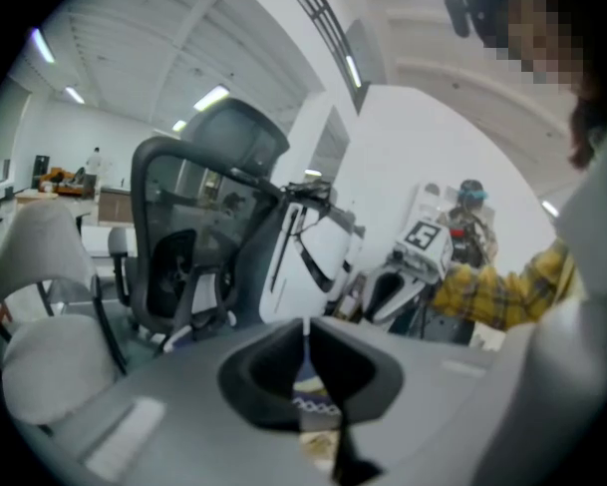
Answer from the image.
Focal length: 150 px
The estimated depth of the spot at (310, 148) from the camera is 143 cm.
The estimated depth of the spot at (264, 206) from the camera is 60 cm.
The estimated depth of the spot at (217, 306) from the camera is 55 cm.
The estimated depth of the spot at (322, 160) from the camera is 361 cm.
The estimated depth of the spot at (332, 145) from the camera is 250 cm.
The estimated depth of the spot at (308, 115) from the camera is 133 cm.
